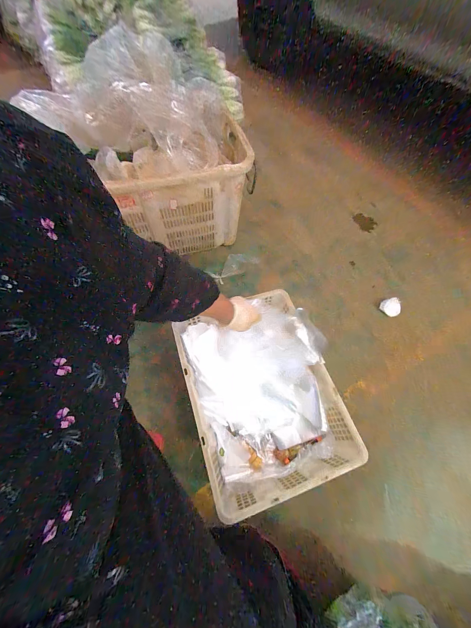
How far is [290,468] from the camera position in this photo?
58.9cm

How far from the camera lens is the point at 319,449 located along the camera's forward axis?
59.3 cm

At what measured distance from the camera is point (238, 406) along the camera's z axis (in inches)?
26.71

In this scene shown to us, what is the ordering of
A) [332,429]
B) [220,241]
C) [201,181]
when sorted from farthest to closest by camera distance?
[220,241] → [201,181] → [332,429]

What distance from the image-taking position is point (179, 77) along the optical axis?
673mm

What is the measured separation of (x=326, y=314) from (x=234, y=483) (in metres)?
0.663

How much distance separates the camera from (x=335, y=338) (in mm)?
909

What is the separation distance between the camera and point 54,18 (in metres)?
1.049

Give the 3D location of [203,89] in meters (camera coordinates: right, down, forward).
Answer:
(-0.111, -0.774, 0.808)

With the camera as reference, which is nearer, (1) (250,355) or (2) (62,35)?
(1) (250,355)

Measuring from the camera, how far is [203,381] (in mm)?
597

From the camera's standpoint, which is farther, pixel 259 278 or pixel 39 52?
pixel 39 52

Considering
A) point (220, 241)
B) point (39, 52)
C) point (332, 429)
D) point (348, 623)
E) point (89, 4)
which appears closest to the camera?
point (348, 623)

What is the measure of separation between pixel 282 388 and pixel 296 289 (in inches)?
18.24

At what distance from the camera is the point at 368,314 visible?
92.6cm

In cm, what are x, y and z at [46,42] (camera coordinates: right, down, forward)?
(-89.6, -128.7, 111.1)

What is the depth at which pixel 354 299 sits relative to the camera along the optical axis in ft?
3.111

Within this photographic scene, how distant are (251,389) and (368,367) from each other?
0.486m

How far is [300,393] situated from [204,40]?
5.200 feet

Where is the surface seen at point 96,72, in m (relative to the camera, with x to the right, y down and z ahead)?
(-0.366, -0.637, 0.618)

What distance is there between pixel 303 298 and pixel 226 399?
52.1 centimetres

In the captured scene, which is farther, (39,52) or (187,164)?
(39,52)

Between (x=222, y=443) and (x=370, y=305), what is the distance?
0.752 m
